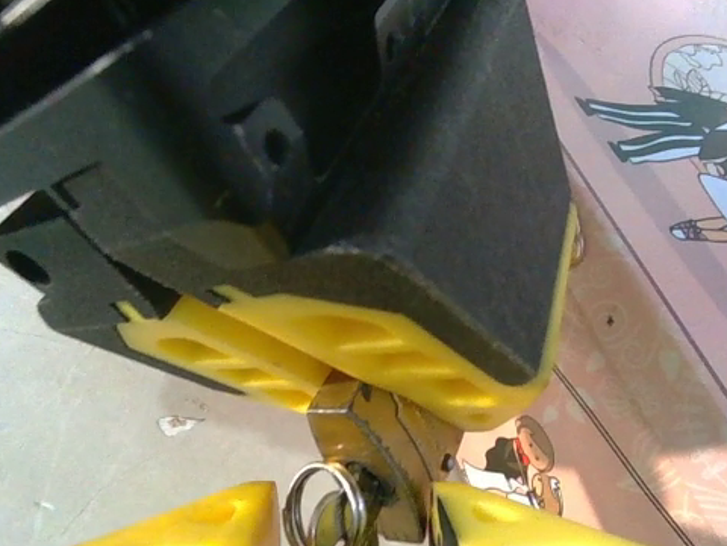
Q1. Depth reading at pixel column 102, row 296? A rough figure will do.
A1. 7 cm

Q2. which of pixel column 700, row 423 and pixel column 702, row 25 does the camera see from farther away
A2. Pixel column 702, row 25

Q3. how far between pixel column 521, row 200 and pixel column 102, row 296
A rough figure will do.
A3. 5 cm

